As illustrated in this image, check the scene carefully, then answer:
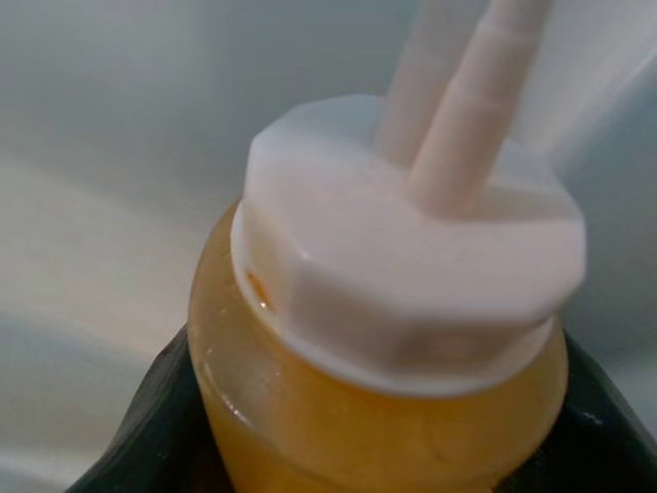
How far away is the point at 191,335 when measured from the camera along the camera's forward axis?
0.06 metres

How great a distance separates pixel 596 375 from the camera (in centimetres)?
6.6

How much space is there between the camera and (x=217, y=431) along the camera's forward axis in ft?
0.19

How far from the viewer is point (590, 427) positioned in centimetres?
6.1

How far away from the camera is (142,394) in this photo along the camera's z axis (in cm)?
6.3

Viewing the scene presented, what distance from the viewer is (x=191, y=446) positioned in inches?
2.24
